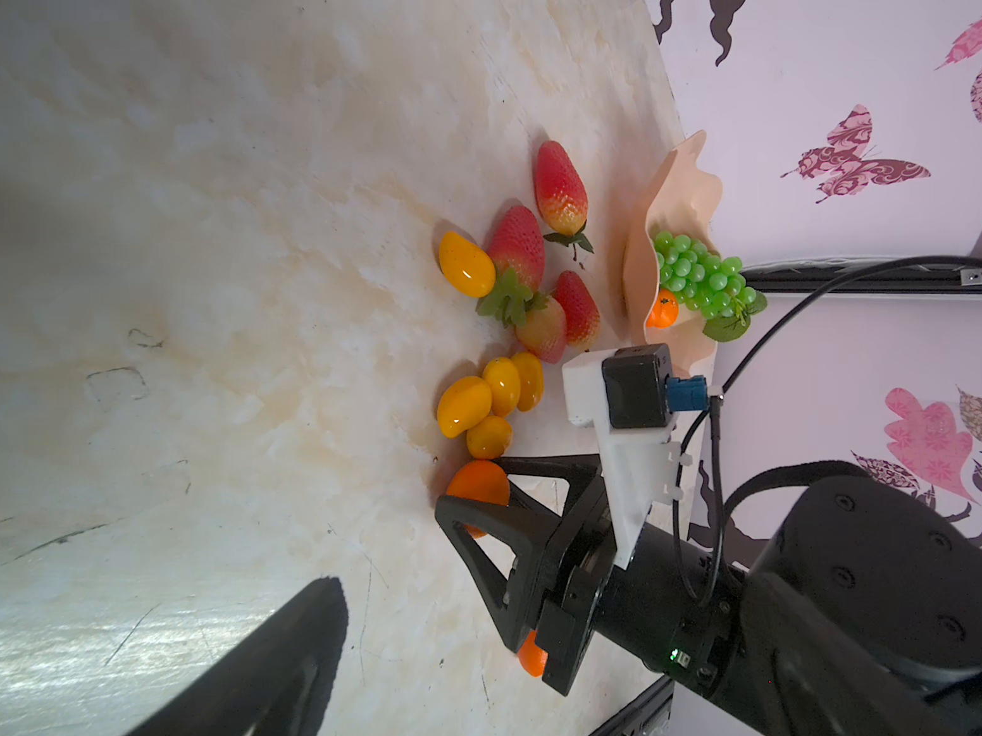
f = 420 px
1. On which side, left or right, of the fingers is the small strawberry at (562, 198)?
right
2. Give the depth of the small strawberry at (562, 198) relative to the camera. Report lengths in inches. Just the number.
11.4
